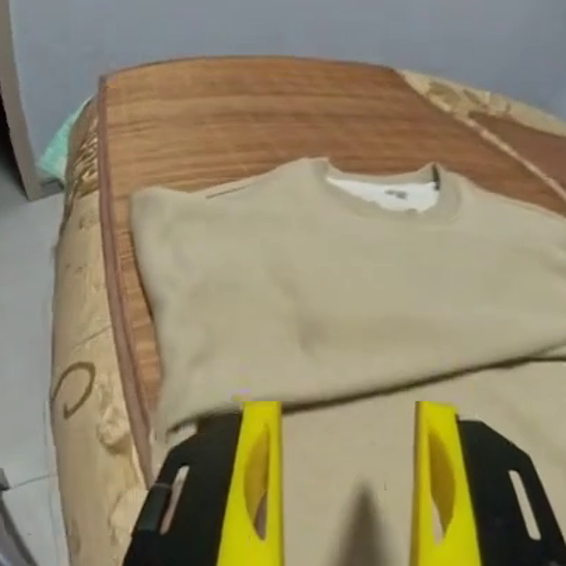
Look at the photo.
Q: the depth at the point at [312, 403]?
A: around 0.288 m
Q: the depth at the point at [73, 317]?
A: around 0.374 m
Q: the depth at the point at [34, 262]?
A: around 1.387 m
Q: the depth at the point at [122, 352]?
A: around 0.324 m
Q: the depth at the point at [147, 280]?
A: around 0.358 m
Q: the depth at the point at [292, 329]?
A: around 0.337 m
